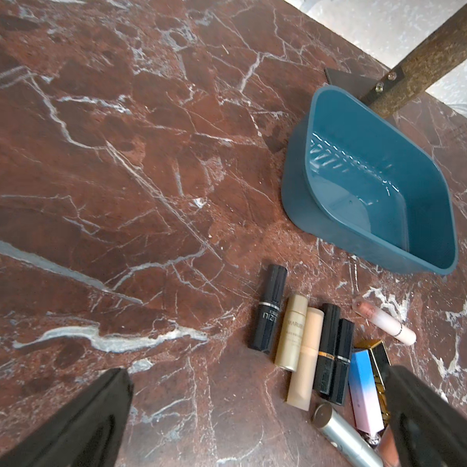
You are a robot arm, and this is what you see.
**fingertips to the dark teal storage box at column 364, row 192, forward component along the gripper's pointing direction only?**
I'd say 0.300 m.

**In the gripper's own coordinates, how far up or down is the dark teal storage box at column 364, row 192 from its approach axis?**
It's 0.035 m down in the gripper's frame.

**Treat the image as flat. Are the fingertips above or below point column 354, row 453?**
The fingertips appear above point column 354, row 453 in the image.

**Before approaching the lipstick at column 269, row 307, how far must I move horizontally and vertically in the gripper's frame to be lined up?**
The gripper should go 0.012 m to the right and 0.077 m down.

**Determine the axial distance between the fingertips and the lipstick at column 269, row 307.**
Approx. 0.121 m.

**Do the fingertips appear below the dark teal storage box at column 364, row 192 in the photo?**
Yes.

